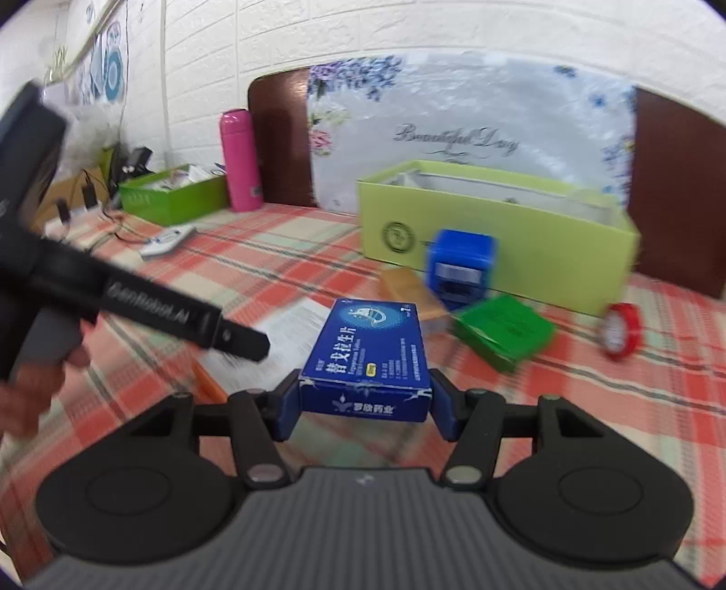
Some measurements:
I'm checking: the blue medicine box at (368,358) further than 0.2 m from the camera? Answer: Nope.
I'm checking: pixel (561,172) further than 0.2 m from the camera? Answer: Yep.
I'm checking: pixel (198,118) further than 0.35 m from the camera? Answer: Yep.
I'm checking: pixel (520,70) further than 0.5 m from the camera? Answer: Nope.
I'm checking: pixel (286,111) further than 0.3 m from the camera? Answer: Yep.
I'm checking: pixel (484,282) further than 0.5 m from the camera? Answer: Nope.
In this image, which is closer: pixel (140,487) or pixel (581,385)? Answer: Pixel (140,487).
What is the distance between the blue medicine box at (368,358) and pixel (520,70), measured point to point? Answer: 0.410 m.
